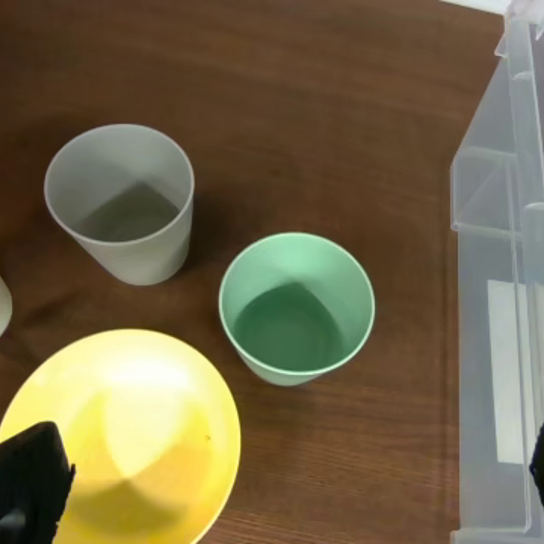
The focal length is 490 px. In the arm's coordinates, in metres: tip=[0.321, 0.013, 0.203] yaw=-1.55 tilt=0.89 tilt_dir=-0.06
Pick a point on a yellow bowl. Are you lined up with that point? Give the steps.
Yellow bowl: at (129, 390)
Going straight down, the gripper lands at: (264, 481)
Error right in the image ≈ -0.083 m
Error up in the image ≈ 0.050 m
Image right, in the arm's axes = (cos(yaw), sin(yaw)) = (cos(-1.55), sin(-1.55)) = (0.021, -1.000)
Image up, in the arm's axes = (-sin(yaw), cos(yaw)) = (1.000, 0.021)
Move = error right × image right + error up × image up = -0.083 × (0.021, -1.000) + 0.050 × (1.000, 0.021) = (0.048, 0.084) m
Goal = tip + move = (0.321, 0.013) + (0.048, 0.084) = (0.369, 0.097) m
Length of the move = √(0.048² + 0.084²) = 0.097 m
Lined up (within 0.02 m)? 0.097 ≥ 0.02, so no
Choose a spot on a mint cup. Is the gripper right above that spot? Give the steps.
Mint cup: at (296, 301)
Going straight down, the gripper lands at: (264, 481)
Error right in the image ≈ 0.017 m
Error up in the image ≈ 0.112 m
Image right, in the arm's axes = (cos(yaw), sin(yaw)) = (cos(-1.55), sin(-1.55)) = (0.021, -1.000)
Image up, in the arm's axes = (-sin(yaw), cos(yaw)) = (1.000, 0.021)
Move = error right × image right + error up × image up = 0.017 × (0.021, -1.000) + 0.112 × (1.000, 0.021) = (0.112, -0.015) m
Goal = tip + move = (0.321, 0.013) + (0.112, -0.015) = (0.433, -0.002) m
Length of the move = √(0.112² + (-0.015)²) = 0.113 m
Lined up (within 0.02 m)? 0.113 ≥ 0.02, so no
